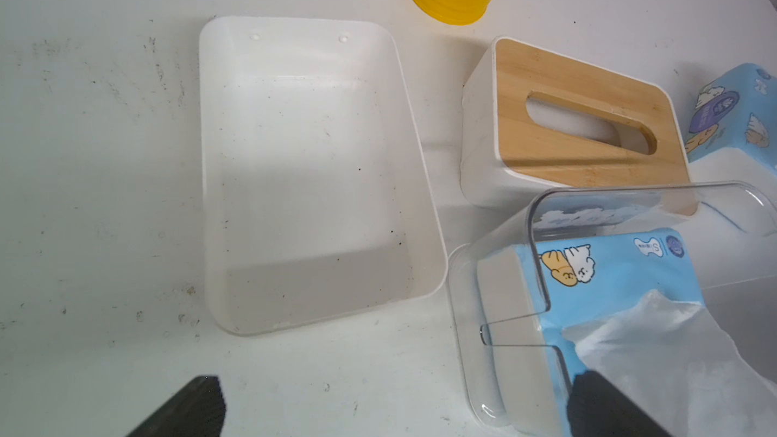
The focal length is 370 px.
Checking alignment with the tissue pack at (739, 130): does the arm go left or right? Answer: right
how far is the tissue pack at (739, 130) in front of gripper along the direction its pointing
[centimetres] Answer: 25.3
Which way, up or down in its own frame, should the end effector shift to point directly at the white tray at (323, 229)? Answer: down
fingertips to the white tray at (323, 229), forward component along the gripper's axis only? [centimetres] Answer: 15.0
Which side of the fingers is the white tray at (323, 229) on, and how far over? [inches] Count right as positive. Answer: -2.0
